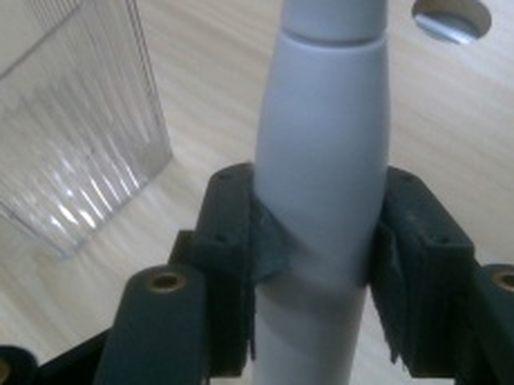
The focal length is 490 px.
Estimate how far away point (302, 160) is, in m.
0.082
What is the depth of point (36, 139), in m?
0.170
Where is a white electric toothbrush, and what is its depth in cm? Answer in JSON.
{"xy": [320, 166], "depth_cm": 8.1}
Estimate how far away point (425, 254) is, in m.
0.073
